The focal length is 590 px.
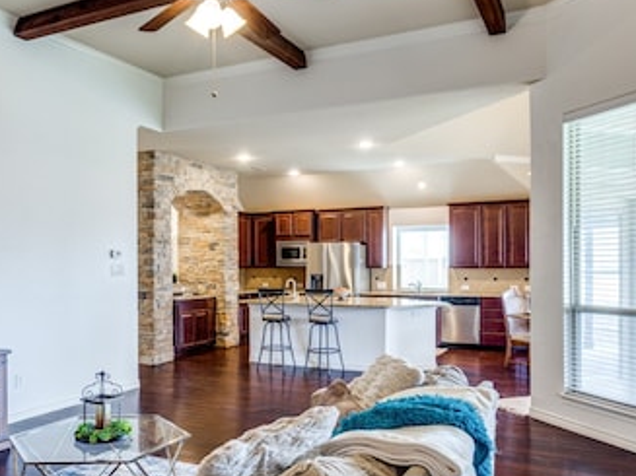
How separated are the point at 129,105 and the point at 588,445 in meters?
5.04

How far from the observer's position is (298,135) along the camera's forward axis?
22.3 ft

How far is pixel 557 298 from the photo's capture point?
4.89 m

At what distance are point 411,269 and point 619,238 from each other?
5.98m

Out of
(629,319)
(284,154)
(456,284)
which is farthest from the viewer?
(456,284)

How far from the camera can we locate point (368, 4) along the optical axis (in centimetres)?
469

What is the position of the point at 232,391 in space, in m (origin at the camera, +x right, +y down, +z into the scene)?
(-0.89, 1.58, 5.90)

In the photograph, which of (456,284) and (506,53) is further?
(456,284)

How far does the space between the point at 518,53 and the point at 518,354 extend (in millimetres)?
5001

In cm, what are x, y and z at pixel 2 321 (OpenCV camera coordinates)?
(-251, 66, 444)

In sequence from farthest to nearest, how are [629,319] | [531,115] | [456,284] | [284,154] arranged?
1. [456,284]
2. [284,154]
3. [531,115]
4. [629,319]

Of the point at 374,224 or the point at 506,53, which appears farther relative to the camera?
the point at 374,224

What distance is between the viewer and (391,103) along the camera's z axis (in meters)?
5.57

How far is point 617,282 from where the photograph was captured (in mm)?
4490

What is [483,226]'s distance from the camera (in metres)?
9.60

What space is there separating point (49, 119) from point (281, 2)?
221 cm

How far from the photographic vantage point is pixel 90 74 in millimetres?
5427

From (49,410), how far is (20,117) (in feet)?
8.16

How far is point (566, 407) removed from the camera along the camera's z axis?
4799mm

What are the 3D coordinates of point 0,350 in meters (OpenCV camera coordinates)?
(-2.28, 0.81, 4.01)

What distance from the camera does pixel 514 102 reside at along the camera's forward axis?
6.62m

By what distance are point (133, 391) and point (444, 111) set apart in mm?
4164
